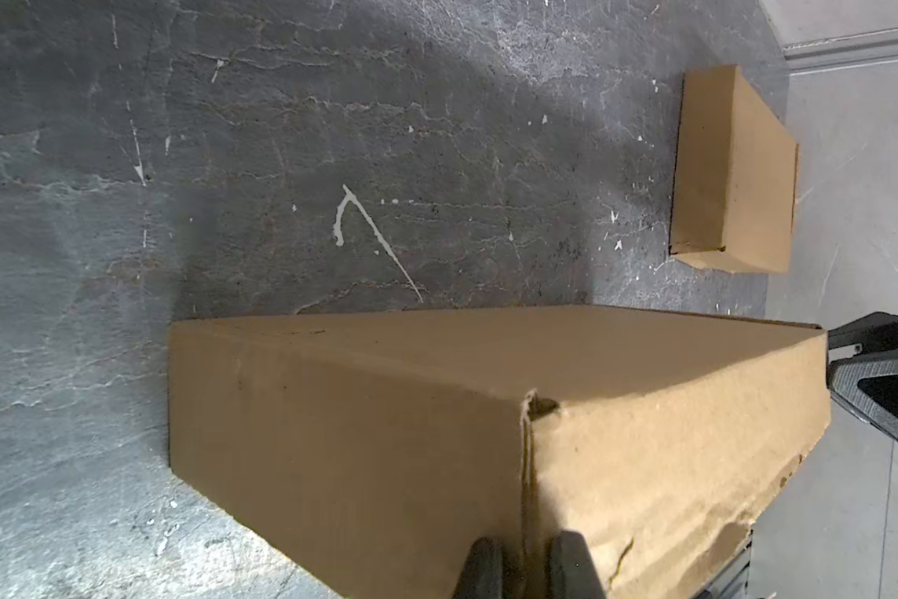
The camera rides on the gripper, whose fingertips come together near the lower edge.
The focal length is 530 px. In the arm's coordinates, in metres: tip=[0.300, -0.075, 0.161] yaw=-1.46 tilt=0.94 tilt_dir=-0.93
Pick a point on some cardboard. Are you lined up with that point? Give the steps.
Cardboard: pixel (379, 436)
Going straight down, the gripper lands at: (437, 530)
Error right in the picture ≈ -0.005 m
Error up in the picture ≈ 0.017 m
Picture right, in the arm's axes = (cos(yaw), sin(yaw)) = (cos(-1.46), sin(-1.46)) = (0.111, -0.994)
Picture up, in the arm's axes = (-sin(yaw), cos(yaw)) = (0.994, 0.111)
Move = error right × picture right + error up × picture up = -0.005 × (0.111, -0.994) + 0.017 × (0.994, 0.111) = (0.016, 0.007) m
Target = tip + move = (0.300, -0.075) + (0.016, 0.007) = (0.316, -0.068) m
Length of the move = √(0.016² + 0.007²) = 0.017 m
Lined up (within 0.02 m)? 0.017 < 0.02, so yes
